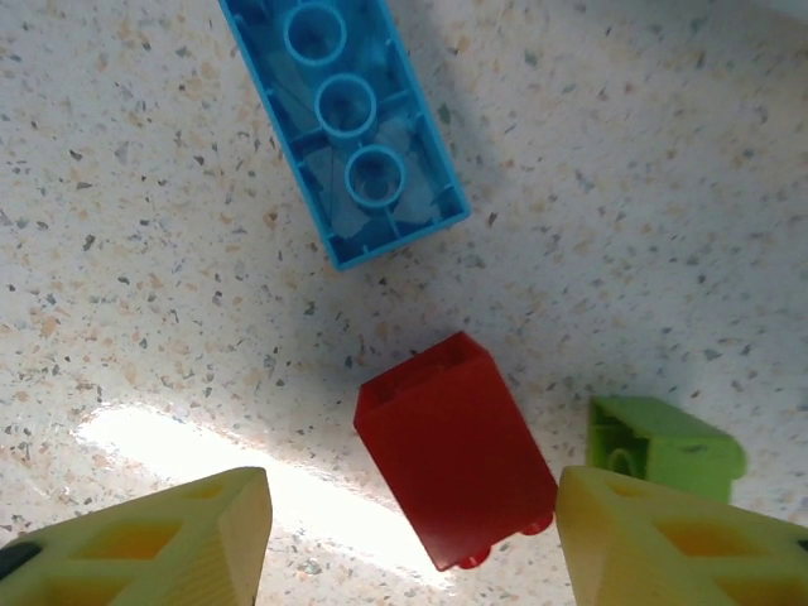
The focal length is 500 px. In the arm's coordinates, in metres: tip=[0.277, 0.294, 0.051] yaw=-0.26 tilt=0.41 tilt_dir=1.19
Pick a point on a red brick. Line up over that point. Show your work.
Red brick: at (453, 461)
Spot straight below the gripper: (411, 475)
Gap right in the picture ≈ 0.008 m
Gap up in the picture ≈ 0.003 m
Picture right, in the arm's axes = (cos(yaw), sin(yaw)) = (cos(-0.26), sin(-0.26)) = (0.966, -0.257)
Picture up, in the arm's axes = (-sin(yaw), cos(yaw)) = (0.257, 0.966)
Move = gap right × picture right + gap up × picture up = 0.008 × (0.966, -0.257) + 0.003 × (0.257, 0.966) = (0.008, 0.001) m
Goal = tip + move = (0.277, 0.294) + (0.008, 0.001) = (0.285, 0.295) m
Distance to move = √(0.008² + 0.001²) = 0.008 m
Lined up before moving (within 0.02 m)? 0.008 < 0.02, so yes
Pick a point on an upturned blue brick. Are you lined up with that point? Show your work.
Upturned blue brick: at (360, 139)
Spot straight below the gripper: (411, 475)
Gap right in the picture ≈ -0.010 m
Gap up in the picture ≈ 0.071 m
Picture right, in the arm's axes = (cos(yaw), sin(yaw)) = (cos(-0.26), sin(-0.26)) = (0.966, -0.257)
Picture up, in the arm's axes = (-sin(yaw), cos(yaw)) = (0.257, 0.966)
Move = gap right × picture right + gap up × picture up = -0.010 × (0.966, -0.257) + 0.071 × (0.257, 0.966) = (0.009, 0.071) m
Goal = tip + move = (0.277, 0.294) + (0.009, 0.071) = (0.286, 0.365) m
Distance to move = √(0.009² + 0.071²) = 0.072 m
Lined up (within 0.02 m)? 0.072 ≥ 0.02, so no
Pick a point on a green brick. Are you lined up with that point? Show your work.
Green brick: at (663, 448)
Spot straight below the gripper: (411, 475)
Gap right in the picture ≈ 0.054 m
Gap up in the picture ≈ 0.004 m
Picture right, in the arm's axes = (cos(yaw), sin(yaw)) = (cos(-0.26), sin(-0.26)) = (0.966, -0.257)
Picture up, in the arm's axes = (-sin(yaw), cos(yaw)) = (0.257, 0.966)
Move = gap right × picture right + gap up × picture up = 0.054 × (0.966, -0.257) + 0.004 × (0.257, 0.966) = (0.053, -0.010) m
Goal = tip + move = (0.277, 0.294) + (0.053, -0.010) = (0.330, 0.284) m
Distance to move = √(0.053² + (-0.010)²) = 0.054 m
Lined up (within 0.02 m)? 0.054 ≥ 0.02, so no
